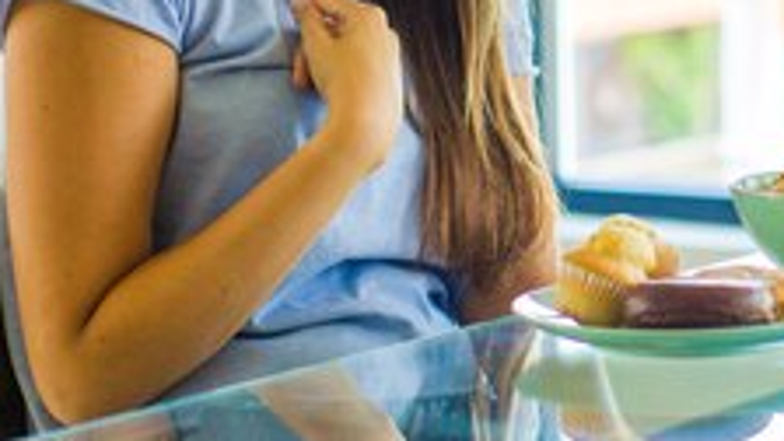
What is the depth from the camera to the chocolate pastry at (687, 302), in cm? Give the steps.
Opposite edges: (622, 302), (773, 302)
Actual span across the view: about 7.8 cm
Span in the image = 773 - 622 = 151 px
Focal length: about 2730 px
Depth = focal length * actual span / span in the image = 2730 * 7.8 / 151 = 141.0 cm
